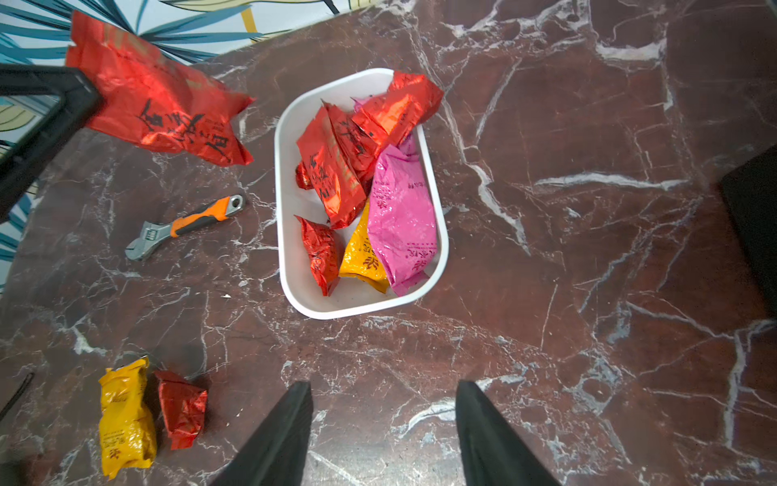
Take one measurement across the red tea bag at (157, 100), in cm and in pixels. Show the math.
Real size ≈ 5.1 cm
Opposite edges: (139, 147), (173, 60)
Apparent size = √((173 − 139)² + (147 − 60)²) = 93 px
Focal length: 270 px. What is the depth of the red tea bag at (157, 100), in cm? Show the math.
Depth = focal length × real size / apparent size = 270 × 5.1 / 93 = 14.8 cm
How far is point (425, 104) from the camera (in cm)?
23.9
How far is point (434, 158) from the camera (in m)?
0.332
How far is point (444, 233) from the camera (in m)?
0.237
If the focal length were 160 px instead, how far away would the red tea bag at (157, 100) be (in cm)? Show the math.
Depth = focal length × real size / apparent size = 160 × 5.1 / 93 = 8.8 cm
